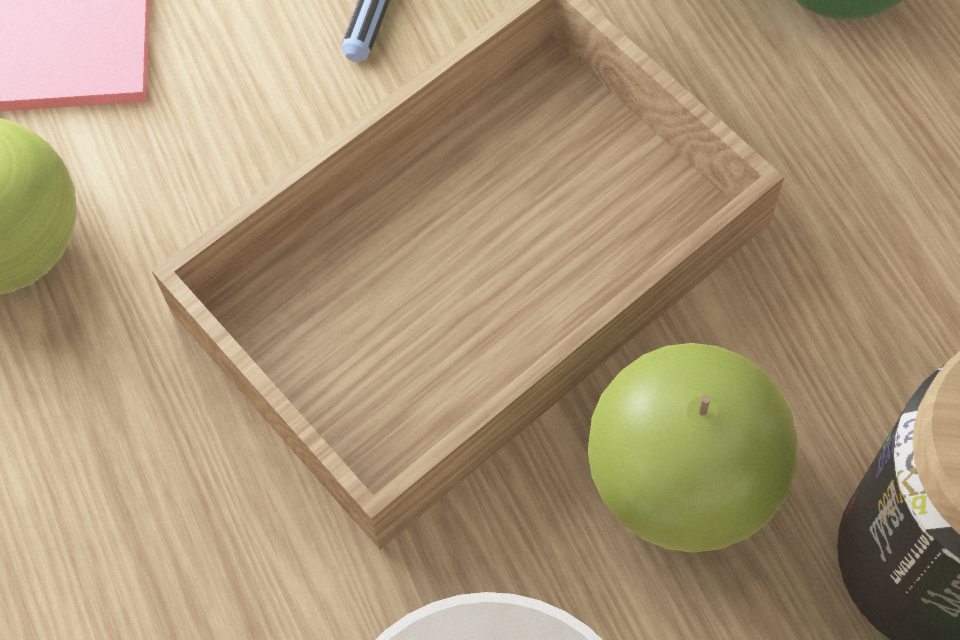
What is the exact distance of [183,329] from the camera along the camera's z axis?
54.7 centimetres

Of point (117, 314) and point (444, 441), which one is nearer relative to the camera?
point (444, 441)

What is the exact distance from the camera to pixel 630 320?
52.4 cm

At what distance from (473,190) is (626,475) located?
14.1 centimetres

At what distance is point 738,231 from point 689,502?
0.116 metres

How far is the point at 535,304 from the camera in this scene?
54.5 centimetres

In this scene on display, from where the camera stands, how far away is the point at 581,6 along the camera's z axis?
1.841 feet

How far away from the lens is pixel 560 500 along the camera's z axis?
517mm

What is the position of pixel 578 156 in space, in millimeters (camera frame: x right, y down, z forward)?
(36, -60, 570)

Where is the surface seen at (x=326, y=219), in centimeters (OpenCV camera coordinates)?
(-5.5, -3.6, 56.1)

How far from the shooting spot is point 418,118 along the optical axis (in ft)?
1.845

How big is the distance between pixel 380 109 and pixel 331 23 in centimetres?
7.3

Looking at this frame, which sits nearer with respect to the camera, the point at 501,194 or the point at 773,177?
the point at 773,177

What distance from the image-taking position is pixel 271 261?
21.83 inches

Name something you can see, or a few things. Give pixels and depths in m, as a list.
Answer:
- tray [467, 254]: 0.554 m

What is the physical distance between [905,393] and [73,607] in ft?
0.939

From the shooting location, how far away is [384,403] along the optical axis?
0.530 meters
